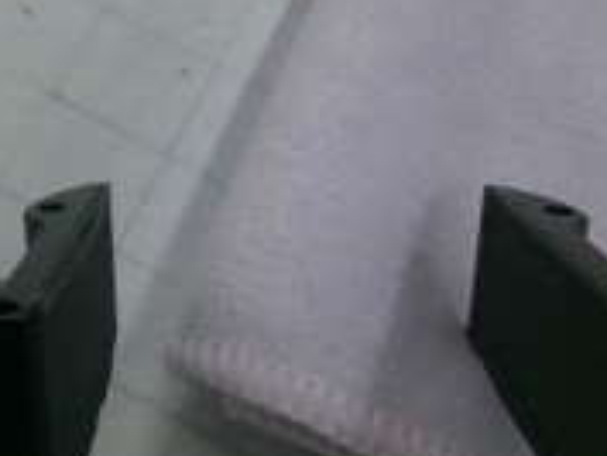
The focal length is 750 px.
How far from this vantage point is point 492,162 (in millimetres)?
129

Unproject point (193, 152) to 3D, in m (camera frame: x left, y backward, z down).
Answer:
(0.020, -0.133, -0.014)

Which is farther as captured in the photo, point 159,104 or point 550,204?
point 159,104

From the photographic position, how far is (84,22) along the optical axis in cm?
13.3

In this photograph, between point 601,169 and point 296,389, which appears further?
point 601,169

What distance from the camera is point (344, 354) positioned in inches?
4.04

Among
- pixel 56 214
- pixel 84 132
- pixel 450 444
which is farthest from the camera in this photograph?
pixel 84 132

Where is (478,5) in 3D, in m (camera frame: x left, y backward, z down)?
(-0.031, -0.138, -0.041)

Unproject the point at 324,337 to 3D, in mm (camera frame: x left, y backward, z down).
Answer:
(-2, -103, 15)

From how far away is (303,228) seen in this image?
11.0 centimetres

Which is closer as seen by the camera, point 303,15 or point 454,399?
point 454,399

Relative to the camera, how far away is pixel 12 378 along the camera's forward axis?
6.7 centimetres

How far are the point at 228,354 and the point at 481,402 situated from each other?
0.037m

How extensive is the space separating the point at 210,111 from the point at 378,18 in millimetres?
34

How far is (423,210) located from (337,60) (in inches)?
1.12

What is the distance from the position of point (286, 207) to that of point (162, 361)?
0.036 meters

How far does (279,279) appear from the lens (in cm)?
10.5

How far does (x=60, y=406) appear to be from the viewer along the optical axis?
0.239 ft

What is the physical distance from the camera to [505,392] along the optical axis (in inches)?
3.83

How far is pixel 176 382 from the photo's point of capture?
0.406 ft

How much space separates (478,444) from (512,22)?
0.253 ft

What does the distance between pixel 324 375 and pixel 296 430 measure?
0.082 feet

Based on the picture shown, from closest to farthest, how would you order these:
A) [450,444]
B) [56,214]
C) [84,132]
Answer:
[56,214] < [450,444] < [84,132]
